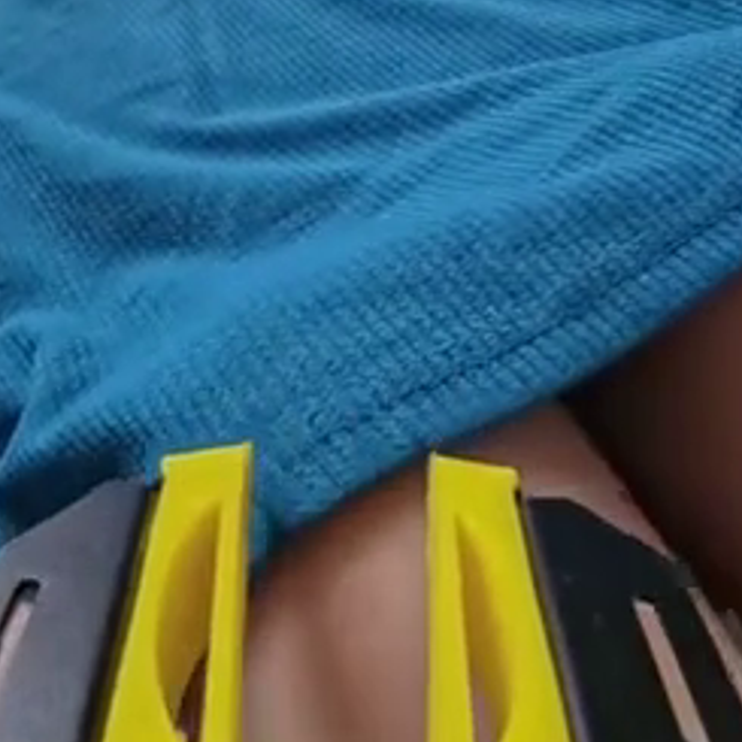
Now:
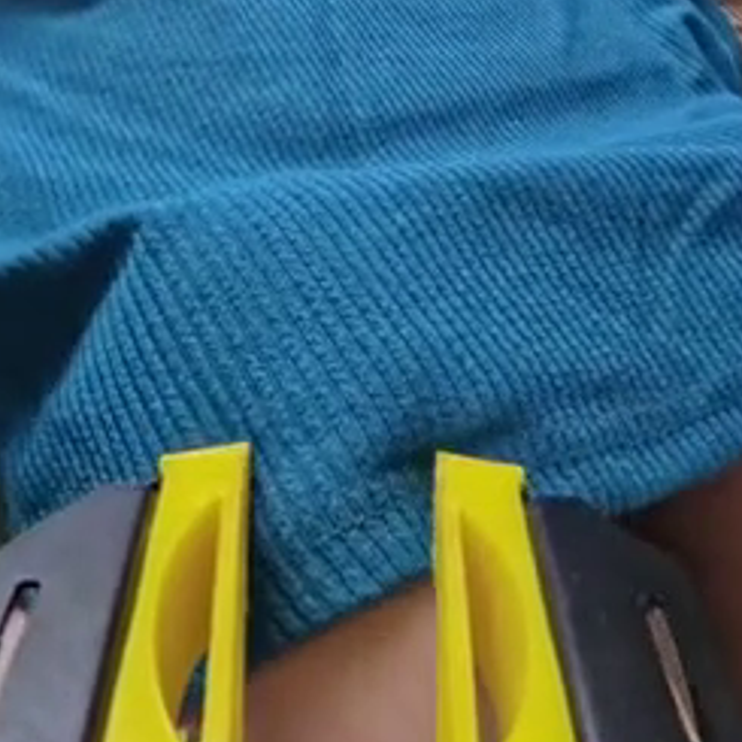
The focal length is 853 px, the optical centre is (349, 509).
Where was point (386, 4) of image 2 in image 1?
[309, 9]
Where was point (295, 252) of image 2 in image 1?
[224, 382]
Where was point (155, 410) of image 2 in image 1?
hidden
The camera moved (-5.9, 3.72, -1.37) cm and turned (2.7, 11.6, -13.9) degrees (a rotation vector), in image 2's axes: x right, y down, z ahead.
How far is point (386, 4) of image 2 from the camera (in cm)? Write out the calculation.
In image 1: (309, 9)
Lens distortion: too large to triangulate
Estimated depth ~ 44.0 cm
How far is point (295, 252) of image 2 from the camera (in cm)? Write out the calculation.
In image 1: (224, 382)
Lens distortion: small
With the camera's turn undone = (224, 382) rotated by (-2.7, -11.6, 13.9) degrees = (74, 369)
Shift in x = 74 - 295 = -221 px
Pixels from centre = 74 - 349 = -275 px
Depth = (focal length * move right - pixels from centre * move ahead) / shift = (853 * (-5.9) - (-275) * (-1.37)) / (-221) = (-5032.7 - 376.75) / (-221) = -5409.45 / (-221) = 24.5 cm
